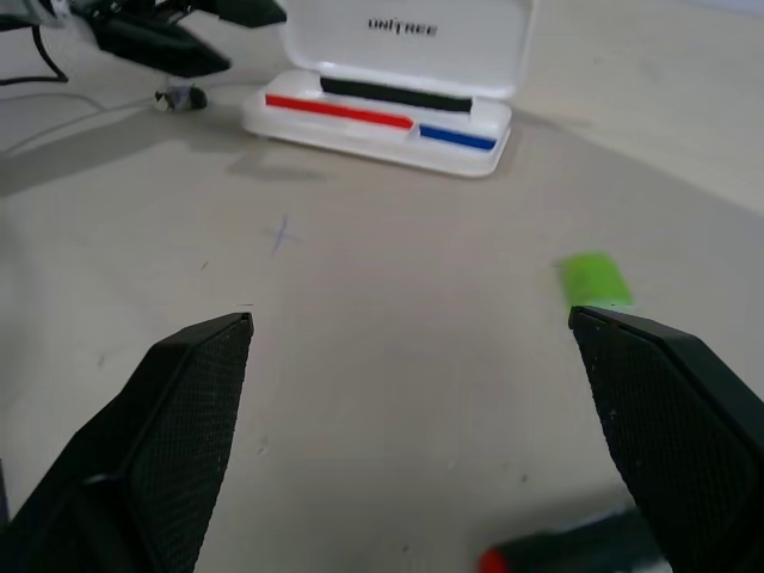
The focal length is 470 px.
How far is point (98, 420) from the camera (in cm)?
6.1
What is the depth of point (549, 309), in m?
0.231
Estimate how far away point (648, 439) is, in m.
0.073
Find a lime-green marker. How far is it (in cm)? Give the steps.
Location: (592, 279)
Endpoints: (562, 282), (624, 282)
Apparent size = 624 - 562 = 62 px
Physical size ≈ 3.0 cm
Depth = focal length · physical size / apparent size = 470 · 3.0 / 62 = 22.7 cm
